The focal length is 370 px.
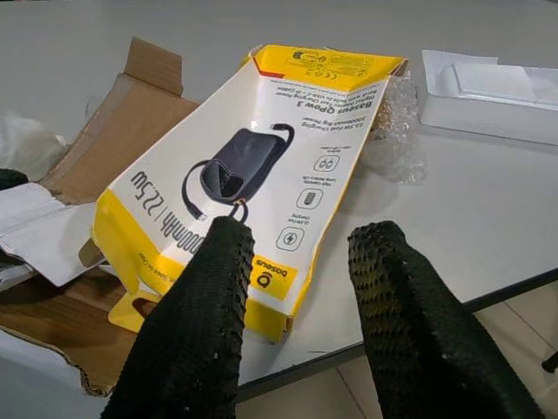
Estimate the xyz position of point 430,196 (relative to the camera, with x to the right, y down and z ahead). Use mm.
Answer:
(99, -9, 244)

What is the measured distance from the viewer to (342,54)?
239 mm

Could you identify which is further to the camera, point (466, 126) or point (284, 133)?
point (466, 126)

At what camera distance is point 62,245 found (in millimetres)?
148

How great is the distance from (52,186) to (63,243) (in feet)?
0.29

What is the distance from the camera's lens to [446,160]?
277 millimetres

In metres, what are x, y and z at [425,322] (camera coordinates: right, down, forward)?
(0.025, 0.019, 0.063)

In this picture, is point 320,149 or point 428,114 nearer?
point 320,149

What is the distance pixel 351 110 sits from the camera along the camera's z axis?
203 mm

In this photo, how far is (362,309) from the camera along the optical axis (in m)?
0.10

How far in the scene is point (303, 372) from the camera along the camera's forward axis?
0.16 meters

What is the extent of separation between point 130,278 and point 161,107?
144 millimetres

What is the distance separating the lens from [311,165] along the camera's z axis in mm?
186

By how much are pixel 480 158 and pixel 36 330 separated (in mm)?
294

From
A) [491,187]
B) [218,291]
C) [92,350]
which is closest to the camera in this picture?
[218,291]

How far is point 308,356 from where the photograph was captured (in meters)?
0.16

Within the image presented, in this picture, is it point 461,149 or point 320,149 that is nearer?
point 320,149

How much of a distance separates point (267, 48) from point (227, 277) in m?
0.22

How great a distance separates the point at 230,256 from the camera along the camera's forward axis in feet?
0.26

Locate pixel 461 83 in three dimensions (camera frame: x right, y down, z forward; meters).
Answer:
(0.155, -0.107, 0.317)

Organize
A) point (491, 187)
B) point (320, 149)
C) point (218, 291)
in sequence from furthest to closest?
1. point (491, 187)
2. point (320, 149)
3. point (218, 291)

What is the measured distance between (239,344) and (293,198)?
108mm

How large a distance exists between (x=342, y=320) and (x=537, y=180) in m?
0.19
